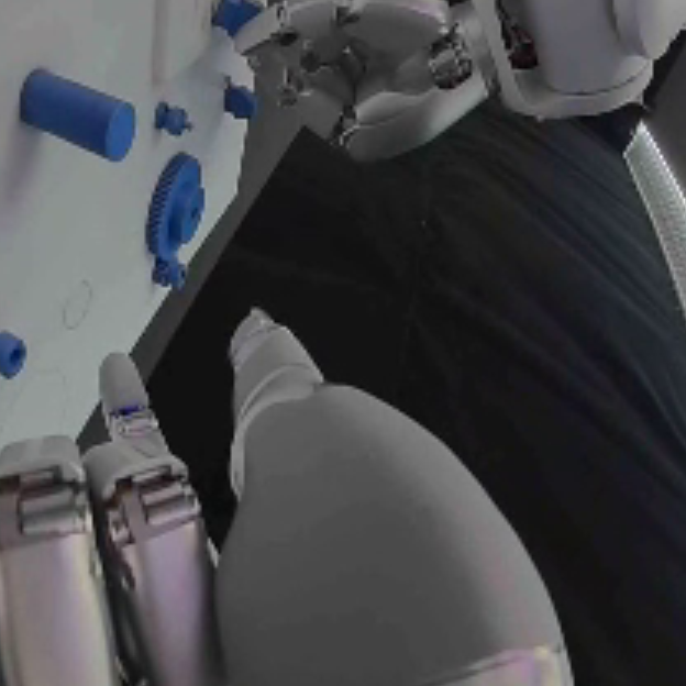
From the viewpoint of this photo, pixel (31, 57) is 11.4 cm away.
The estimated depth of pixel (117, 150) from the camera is 12.2 cm.
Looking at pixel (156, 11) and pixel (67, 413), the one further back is pixel (67, 413).
